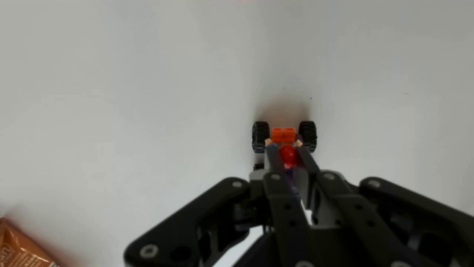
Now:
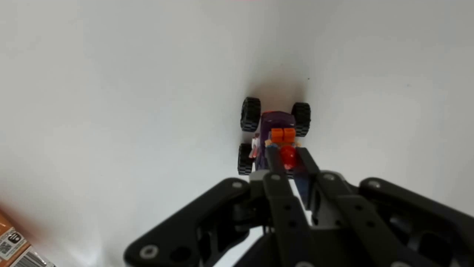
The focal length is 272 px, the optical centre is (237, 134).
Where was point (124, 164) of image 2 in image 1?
[148, 193]
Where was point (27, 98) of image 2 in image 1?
[58, 143]
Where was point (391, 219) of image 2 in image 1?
on the gripper
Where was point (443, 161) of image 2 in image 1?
[452, 161]
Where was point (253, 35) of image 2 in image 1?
[255, 65]
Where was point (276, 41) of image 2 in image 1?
[277, 69]
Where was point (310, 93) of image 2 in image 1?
[314, 111]
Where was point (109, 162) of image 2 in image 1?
[135, 193]
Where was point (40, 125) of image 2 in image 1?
[71, 165]
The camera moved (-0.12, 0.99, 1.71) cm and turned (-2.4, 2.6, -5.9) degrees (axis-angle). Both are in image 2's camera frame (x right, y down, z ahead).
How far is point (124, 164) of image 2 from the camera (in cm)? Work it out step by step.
Match in image 1: (148, 193)
Lens distortion: small
With the camera's turn undone = (148, 193) rotated by (2.4, -2.6, 5.9) degrees = (130, 172)
Disparity in y = 172 − 164 = 8 px, too small to triangulate
Depth by eye ≈ 25.5 cm
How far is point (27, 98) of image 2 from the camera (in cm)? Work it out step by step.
Match in image 1: (58, 143)
Lens distortion: small
With the camera's turn undone = (58, 143) rotated by (2.4, -2.6, 5.9) degrees = (40, 112)
Disparity in y = 112 − 98 = 14 px
Pixels from centre = 112 − 134 = -22 px
Depth = (focal length × move down − pixels from centre × move ahead) / disparity = (272 × 0.99 − (-22) × 1.71) / 14 = (269.28 − (-37.62)) / 14 = 306.9 / 14 = 21.9 cm
